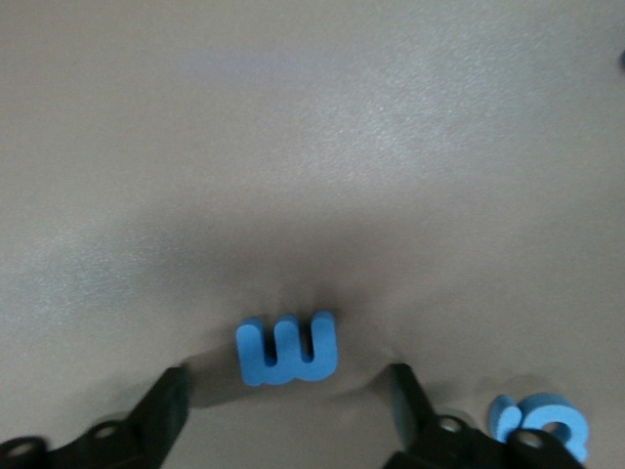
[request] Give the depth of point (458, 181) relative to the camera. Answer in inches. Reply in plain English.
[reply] Estimated at 5.3 inches.
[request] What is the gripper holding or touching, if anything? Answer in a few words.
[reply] Nothing appears to be held.
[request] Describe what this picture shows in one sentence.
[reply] Two open black gripper fingers reach over a plain greyish-beige surface where a blue letter-shaped piece lies between them, with another blue piece partly hidden behind the right finger.
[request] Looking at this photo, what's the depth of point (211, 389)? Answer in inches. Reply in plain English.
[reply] Estimated at 5.8 inches.
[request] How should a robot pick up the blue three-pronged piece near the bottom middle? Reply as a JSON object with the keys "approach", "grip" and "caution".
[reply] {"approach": "Move in with the fingers open, one on each side of the piece", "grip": "Close gently on its left and right outer edges", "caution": "Avoid knocking the other blue piece by the right finger"}
